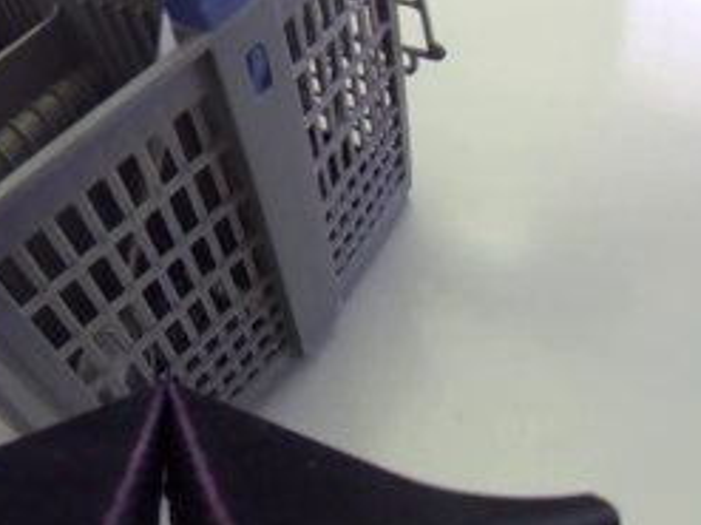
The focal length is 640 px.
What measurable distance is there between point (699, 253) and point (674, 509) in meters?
0.091

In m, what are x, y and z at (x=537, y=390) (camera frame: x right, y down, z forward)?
(0.058, 0.038, 0.188)

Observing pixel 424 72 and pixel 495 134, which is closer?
pixel 495 134

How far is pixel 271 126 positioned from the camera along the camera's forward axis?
0.450ft

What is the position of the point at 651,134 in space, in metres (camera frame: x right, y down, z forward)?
(0.129, -0.049, 0.247)

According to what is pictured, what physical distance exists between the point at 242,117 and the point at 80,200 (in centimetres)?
4.1

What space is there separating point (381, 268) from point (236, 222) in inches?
3.42

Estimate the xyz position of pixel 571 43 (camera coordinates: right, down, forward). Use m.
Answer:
(0.113, -0.101, 0.289)

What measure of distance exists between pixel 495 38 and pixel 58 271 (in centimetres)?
25.3

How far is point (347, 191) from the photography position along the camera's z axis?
0.627 ft

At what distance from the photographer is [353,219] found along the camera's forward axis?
200 mm

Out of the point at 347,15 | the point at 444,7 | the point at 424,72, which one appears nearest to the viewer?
the point at 347,15

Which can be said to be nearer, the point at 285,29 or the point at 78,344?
the point at 78,344

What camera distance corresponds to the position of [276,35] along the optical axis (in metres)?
0.131

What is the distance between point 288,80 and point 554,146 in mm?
146

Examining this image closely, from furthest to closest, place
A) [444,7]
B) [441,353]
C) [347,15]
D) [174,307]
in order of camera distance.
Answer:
[444,7], [441,353], [347,15], [174,307]

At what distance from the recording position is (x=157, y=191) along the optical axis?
0.116 m

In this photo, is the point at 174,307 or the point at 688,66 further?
the point at 688,66

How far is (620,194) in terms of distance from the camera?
23.0 centimetres

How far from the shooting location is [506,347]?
0.648 feet

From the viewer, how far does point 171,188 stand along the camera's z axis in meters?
0.120

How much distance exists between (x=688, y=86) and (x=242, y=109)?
0.232 m

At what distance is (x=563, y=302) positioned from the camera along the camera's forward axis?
205mm
